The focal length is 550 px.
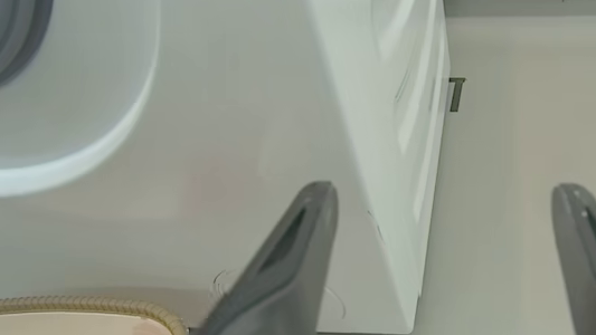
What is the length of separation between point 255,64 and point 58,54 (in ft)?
0.430

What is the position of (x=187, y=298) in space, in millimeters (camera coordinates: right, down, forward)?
(-92, 112, 506)

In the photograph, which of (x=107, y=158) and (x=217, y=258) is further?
(x=217, y=258)

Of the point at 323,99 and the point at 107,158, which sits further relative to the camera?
the point at 107,158

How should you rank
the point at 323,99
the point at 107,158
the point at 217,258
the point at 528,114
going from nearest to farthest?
the point at 323,99
the point at 107,158
the point at 217,258
the point at 528,114

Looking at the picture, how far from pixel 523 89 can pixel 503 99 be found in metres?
0.037

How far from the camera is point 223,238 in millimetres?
425

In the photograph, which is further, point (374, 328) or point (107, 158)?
point (374, 328)

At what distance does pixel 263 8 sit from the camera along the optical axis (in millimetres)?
271

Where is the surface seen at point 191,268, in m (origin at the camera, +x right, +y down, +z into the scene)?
(-0.082, 0.080, 0.467)

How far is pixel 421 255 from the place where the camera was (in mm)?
525

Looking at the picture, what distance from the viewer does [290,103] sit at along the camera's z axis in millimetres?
312

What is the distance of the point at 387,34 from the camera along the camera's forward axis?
1.297 feet

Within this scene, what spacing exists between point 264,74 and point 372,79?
89 mm

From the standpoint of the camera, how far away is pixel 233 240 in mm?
425

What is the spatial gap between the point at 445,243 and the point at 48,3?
0.416 metres

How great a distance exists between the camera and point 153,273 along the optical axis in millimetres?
484

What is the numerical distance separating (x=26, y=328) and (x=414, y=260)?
31.8 centimetres

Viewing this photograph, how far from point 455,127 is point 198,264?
390 millimetres

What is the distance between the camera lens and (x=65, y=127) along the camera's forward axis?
40.1 cm

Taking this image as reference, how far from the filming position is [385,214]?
0.393 metres

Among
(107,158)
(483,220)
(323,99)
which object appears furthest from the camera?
(483,220)

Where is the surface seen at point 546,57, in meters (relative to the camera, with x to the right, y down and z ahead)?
(0.364, -0.164, 0.759)
